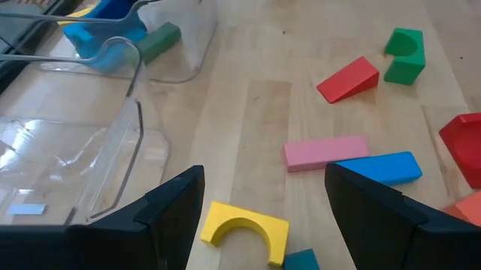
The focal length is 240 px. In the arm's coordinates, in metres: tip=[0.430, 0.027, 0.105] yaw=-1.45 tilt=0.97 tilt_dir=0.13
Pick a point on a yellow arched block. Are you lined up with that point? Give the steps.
Yellow arched block: at (249, 213)
Spot straight below the gripper: (260, 226)
Error right in the picture ≈ -0.007 m
Error up in the picture ≈ 0.009 m
Picture right, in the arm's axes = (cos(yaw), sin(yaw)) = (cos(-1.45), sin(-1.45)) = (0.121, -0.993)
Picture up, in the arm's axes = (-sin(yaw), cos(yaw)) = (0.993, 0.121)
Move = error right × picture right + error up × picture up = -0.007 × (0.121, -0.993) + 0.009 × (0.993, 0.121) = (0.008, 0.008) m
Goal = tip + move = (0.430, 0.027) + (0.008, 0.008) = (0.438, 0.035) m
Distance to move = √(0.008² + 0.008²) = 0.011 m
Lined up (within 0.02 m)? 0.011 < 0.02, so yes
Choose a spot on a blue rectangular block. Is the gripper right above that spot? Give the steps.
Blue rectangular block: at (379, 166)
Spot straight below the gripper: (260, 226)
Error right in the picture ≈ 0.106 m
Error up in the picture ≈ 0.052 m
Picture right, in the arm's axes = (cos(yaw), sin(yaw)) = (cos(-1.45), sin(-1.45)) = (0.121, -0.993)
Picture up, in the arm's axes = (-sin(yaw), cos(yaw)) = (0.993, 0.121)
Move = error right × picture right + error up × picture up = 0.106 × (0.121, -0.993) + 0.052 × (0.993, 0.121) = (0.064, -0.099) m
Goal = tip + move = (0.430, 0.027) + (0.064, -0.099) = (0.494, -0.072) m
Distance to move = √(0.064² + (-0.099)²) = 0.118 m
Lined up (within 0.02 m)? 0.118 ≥ 0.02, so no
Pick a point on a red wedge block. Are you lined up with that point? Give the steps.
Red wedge block: at (348, 79)
Spot straight below the gripper: (260, 226)
Error right in the picture ≈ 0.102 m
Error up in the picture ≈ 0.155 m
Picture right, in the arm's axes = (cos(yaw), sin(yaw)) = (cos(-1.45), sin(-1.45)) = (0.121, -0.993)
Picture up, in the arm's axes = (-sin(yaw), cos(yaw)) = (0.993, 0.121)
Move = error right × picture right + error up × picture up = 0.102 × (0.121, -0.993) + 0.155 × (0.993, 0.121) = (0.166, -0.083) m
Goal = tip + move = (0.430, 0.027) + (0.166, -0.083) = (0.596, -0.056) m
Distance to move = √(0.166² + (-0.083)²) = 0.186 m
Lined up (within 0.02 m)? 0.186 ≥ 0.02, so no
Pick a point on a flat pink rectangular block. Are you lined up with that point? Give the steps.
Flat pink rectangular block: at (324, 152)
Spot straight below the gripper: (260, 226)
Error right in the picture ≈ 0.061 m
Error up in the picture ≈ 0.067 m
Picture right, in the arm's axes = (cos(yaw), sin(yaw)) = (cos(-1.45), sin(-1.45)) = (0.121, -0.993)
Picture up, in the arm's axes = (-sin(yaw), cos(yaw)) = (0.993, 0.121)
Move = error right × picture right + error up × picture up = 0.061 × (0.121, -0.993) + 0.067 × (0.993, 0.121) = (0.074, -0.052) m
Goal = tip + move = (0.430, 0.027) + (0.074, -0.052) = (0.504, -0.025) m
Distance to move = √(0.074² + (-0.052)²) = 0.090 m
Lined up (within 0.02 m)? 0.090 ≥ 0.02, so no
